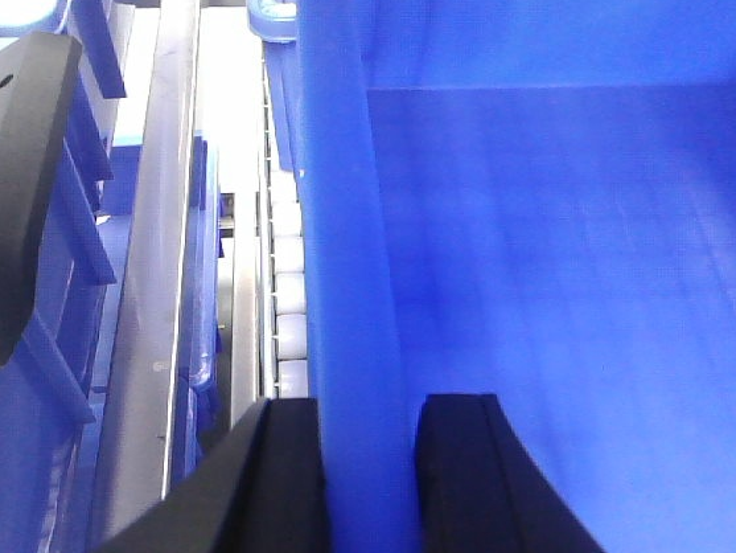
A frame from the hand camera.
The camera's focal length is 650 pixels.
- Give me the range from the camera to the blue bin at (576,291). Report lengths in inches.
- 12.1 inches
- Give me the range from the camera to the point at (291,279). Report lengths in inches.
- 17.7 inches
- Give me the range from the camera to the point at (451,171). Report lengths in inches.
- 12.8 inches
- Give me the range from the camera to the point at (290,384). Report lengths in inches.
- 16.6 inches
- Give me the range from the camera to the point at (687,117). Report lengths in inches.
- 14.1 inches
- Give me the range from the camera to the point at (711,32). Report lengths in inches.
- 13.3 inches
